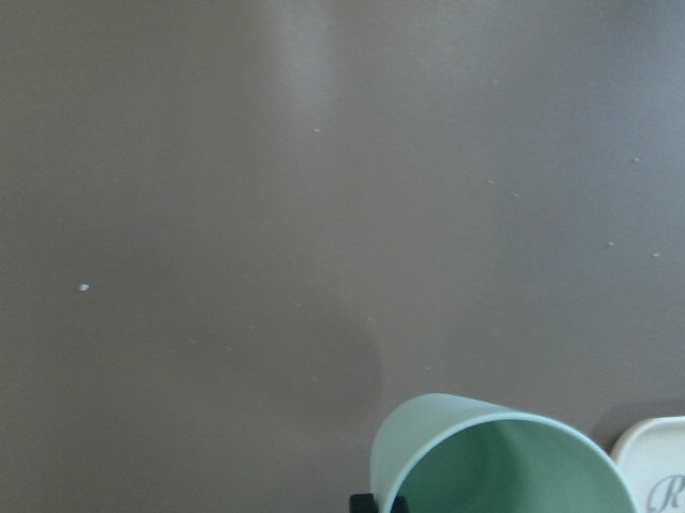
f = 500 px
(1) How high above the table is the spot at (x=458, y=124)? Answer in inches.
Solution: 0.0
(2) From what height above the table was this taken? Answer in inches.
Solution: 10.8
